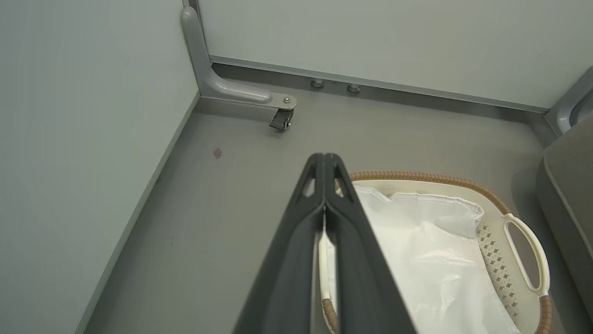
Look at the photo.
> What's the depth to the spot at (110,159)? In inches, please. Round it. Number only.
14
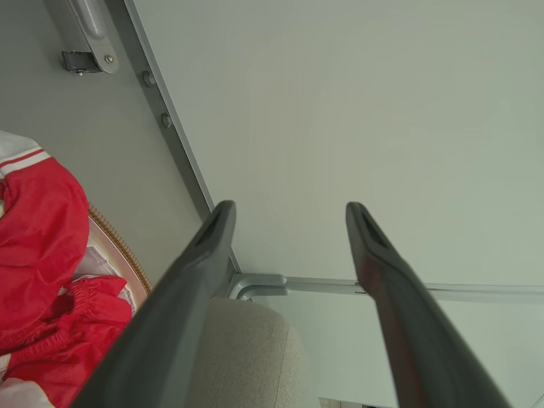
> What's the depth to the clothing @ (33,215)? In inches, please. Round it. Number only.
11
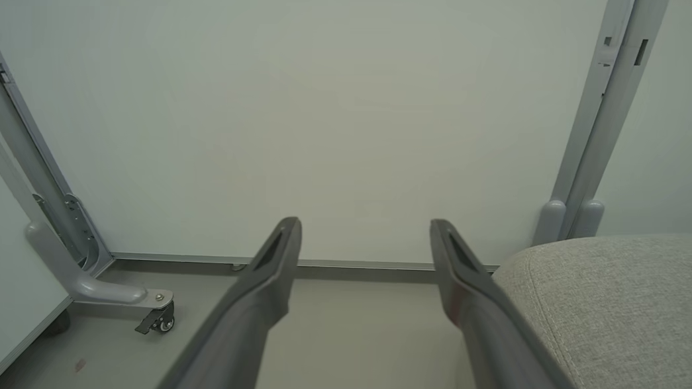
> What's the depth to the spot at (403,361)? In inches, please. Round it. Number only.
22
